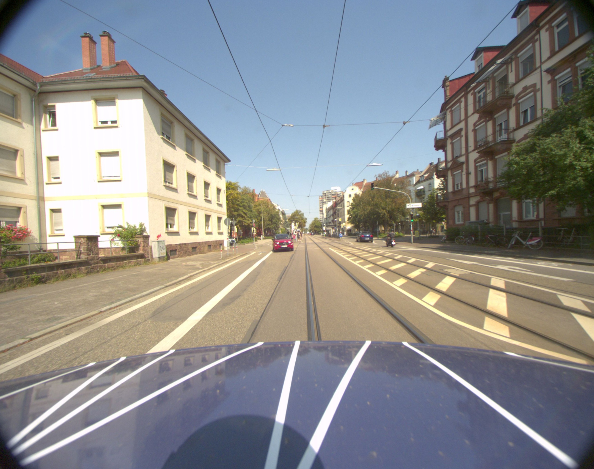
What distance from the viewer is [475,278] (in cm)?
700

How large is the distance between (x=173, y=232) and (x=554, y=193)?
2040cm

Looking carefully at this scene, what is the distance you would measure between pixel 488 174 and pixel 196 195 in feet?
86.1

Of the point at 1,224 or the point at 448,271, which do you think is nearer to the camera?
the point at 448,271

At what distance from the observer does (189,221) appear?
16.4 m

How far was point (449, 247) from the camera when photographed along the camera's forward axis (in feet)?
56.2

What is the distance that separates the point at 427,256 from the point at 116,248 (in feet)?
60.4

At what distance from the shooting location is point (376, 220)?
140 feet

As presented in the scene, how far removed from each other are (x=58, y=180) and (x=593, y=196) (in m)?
26.5

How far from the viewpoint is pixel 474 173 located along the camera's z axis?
20.9m

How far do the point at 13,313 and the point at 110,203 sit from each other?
28.7 ft

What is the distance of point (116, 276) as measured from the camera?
9.17m

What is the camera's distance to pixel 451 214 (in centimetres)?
2422

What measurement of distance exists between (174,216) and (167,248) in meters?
2.44

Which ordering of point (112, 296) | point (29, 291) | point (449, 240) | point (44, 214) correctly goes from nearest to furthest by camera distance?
point (112, 296)
point (29, 291)
point (44, 214)
point (449, 240)

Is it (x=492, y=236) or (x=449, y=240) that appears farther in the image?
(x=449, y=240)

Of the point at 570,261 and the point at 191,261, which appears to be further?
the point at 191,261

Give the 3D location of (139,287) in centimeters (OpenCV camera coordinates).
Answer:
(-551, 176, 726)

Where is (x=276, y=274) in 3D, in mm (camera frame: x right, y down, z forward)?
(-880, 1565, 8584)

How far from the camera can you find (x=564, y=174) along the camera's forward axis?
902cm

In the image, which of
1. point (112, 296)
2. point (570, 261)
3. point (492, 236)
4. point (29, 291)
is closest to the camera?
point (112, 296)

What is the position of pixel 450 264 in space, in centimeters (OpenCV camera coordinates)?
(715, 132, 980)

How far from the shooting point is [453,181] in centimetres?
2366
